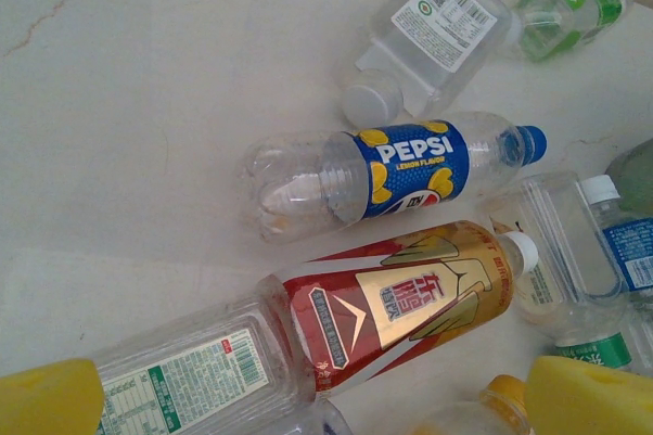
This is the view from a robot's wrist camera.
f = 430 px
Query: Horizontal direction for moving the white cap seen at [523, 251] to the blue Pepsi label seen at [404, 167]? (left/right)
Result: Left.
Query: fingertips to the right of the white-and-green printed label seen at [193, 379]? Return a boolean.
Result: True
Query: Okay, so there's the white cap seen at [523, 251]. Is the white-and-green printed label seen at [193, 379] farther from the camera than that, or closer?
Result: Closer.
